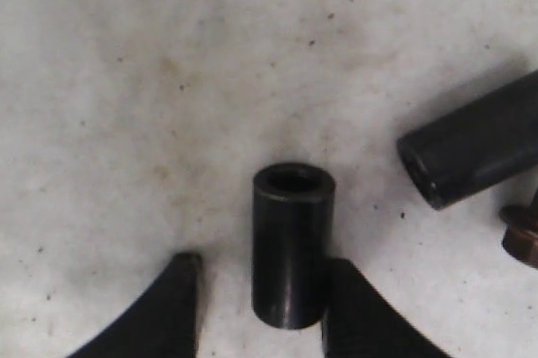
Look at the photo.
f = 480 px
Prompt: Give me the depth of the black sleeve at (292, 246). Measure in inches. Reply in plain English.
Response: Along the camera's viewing axis, the black sleeve at (292, 246) is 3.8 inches out.

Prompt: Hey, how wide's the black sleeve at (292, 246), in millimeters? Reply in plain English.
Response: The physical width of the black sleeve at (292, 246) comes out to 16 millimeters.

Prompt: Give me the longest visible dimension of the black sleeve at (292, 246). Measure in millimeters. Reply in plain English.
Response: A ruler laid along the black sleeve at (292, 246) would read about 37 millimeters.

